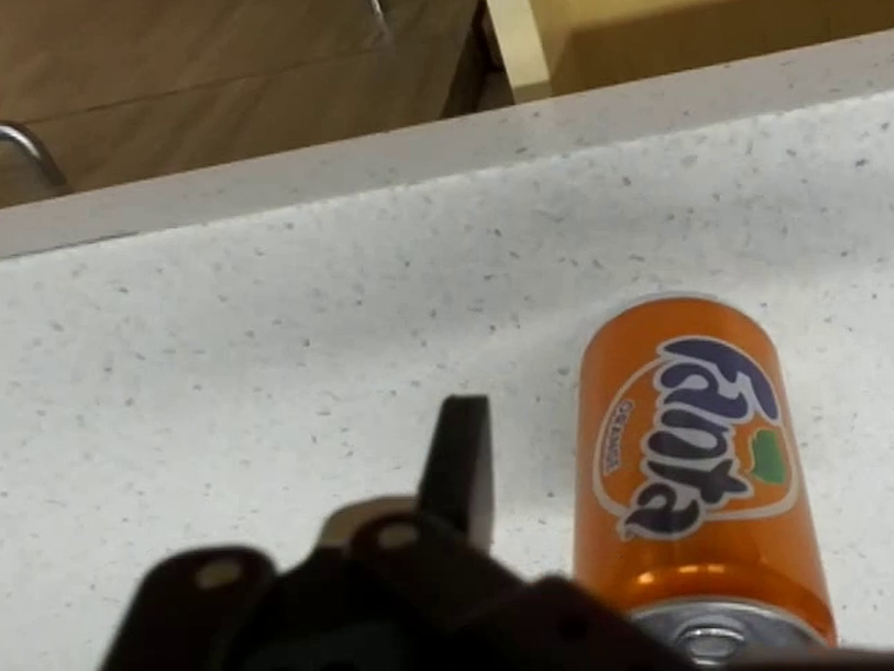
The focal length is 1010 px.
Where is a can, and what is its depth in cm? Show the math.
Location: (682, 440)
Edges: (576, 507), (799, 460)
Span in the image = √((799 - 576)² + (507 - 460)²) = 228 px
Actual span ≈ 5.4 cm
Distance = focal length · actual span / span in the image = 1010 · 5.4 / 228 = 23.9 cm
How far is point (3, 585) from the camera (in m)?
0.363
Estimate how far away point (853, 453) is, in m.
0.311
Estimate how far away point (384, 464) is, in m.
0.321
